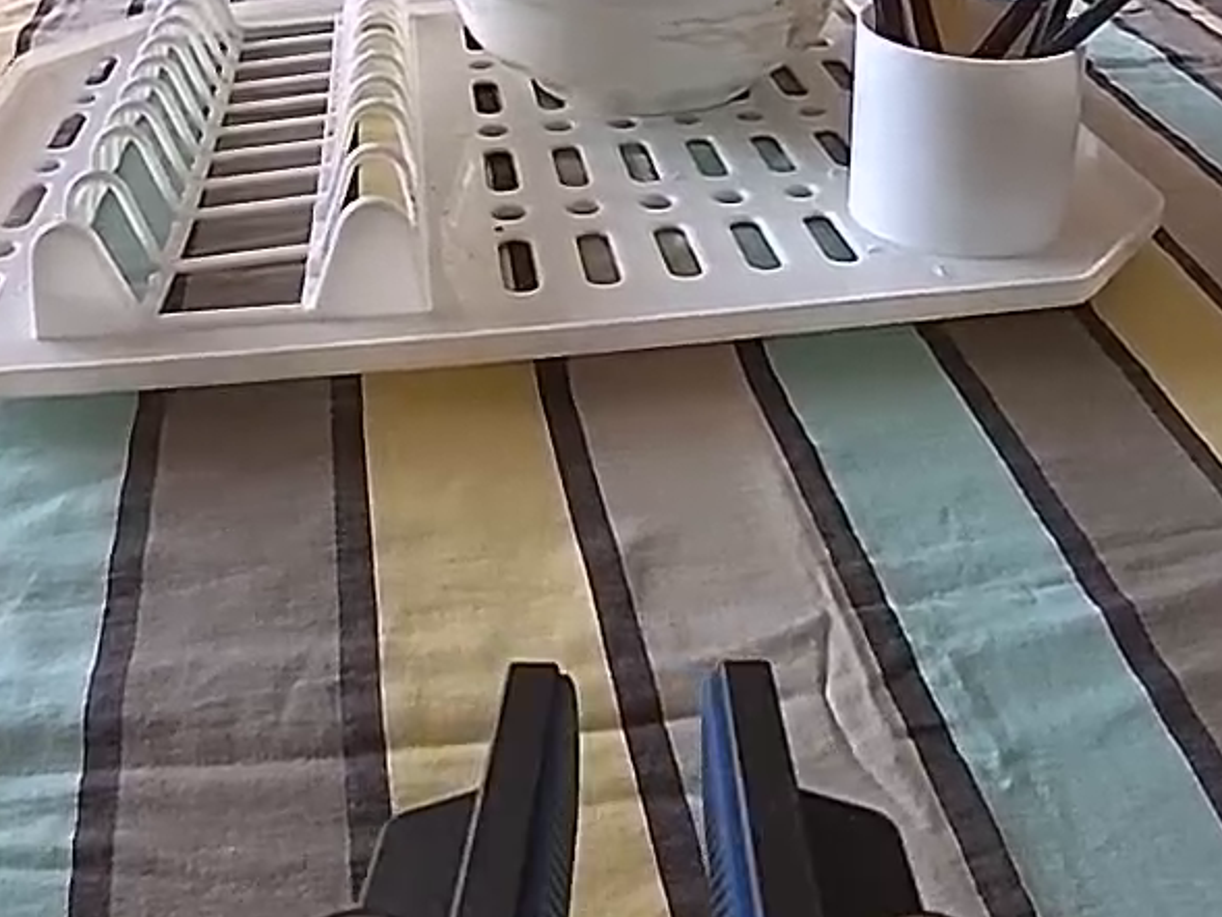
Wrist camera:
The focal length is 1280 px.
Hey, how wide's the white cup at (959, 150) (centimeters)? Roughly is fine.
Around 7 centimeters
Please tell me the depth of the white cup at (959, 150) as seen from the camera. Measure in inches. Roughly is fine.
Around 13 inches
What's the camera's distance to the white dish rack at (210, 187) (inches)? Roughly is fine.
Around 16 inches
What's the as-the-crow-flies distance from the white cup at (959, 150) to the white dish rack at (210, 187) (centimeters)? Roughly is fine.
Around 24 centimeters
